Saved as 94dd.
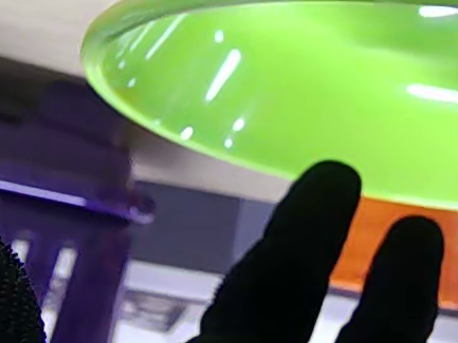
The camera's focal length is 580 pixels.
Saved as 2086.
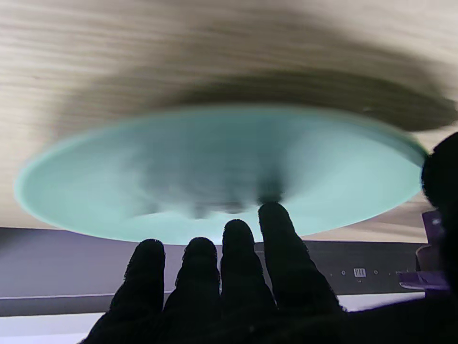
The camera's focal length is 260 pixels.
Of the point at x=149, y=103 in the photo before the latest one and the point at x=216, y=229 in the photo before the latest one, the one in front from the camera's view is the point at x=149, y=103 in the photo before the latest one.
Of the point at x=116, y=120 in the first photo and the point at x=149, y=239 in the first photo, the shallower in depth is the point at x=116, y=120 in the first photo.
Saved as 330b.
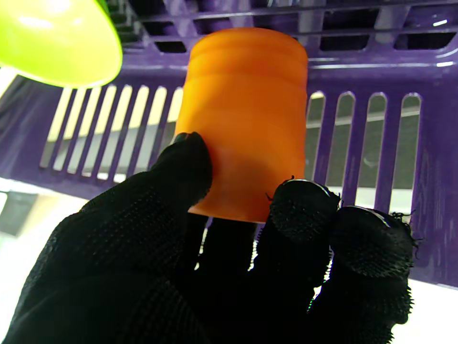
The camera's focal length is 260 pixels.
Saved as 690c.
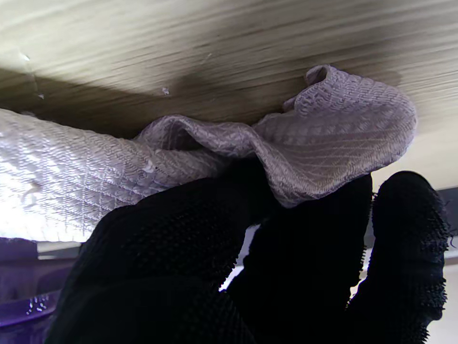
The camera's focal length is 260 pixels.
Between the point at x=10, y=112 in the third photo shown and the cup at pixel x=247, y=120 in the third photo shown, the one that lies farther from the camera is the point at x=10, y=112 in the third photo shown.
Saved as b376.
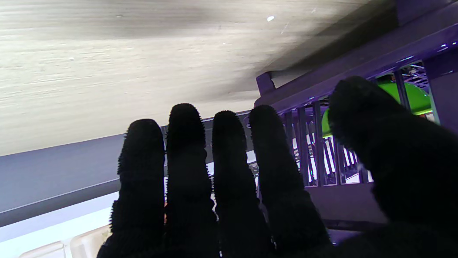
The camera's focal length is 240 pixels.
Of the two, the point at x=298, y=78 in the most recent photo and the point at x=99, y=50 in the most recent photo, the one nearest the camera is the point at x=99, y=50 in the most recent photo.
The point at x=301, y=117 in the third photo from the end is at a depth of 13.5 centimeters.
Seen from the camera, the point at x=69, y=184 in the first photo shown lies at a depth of 29.6 centimeters.
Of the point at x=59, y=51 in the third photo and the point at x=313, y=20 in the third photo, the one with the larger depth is the point at x=59, y=51 in the third photo.
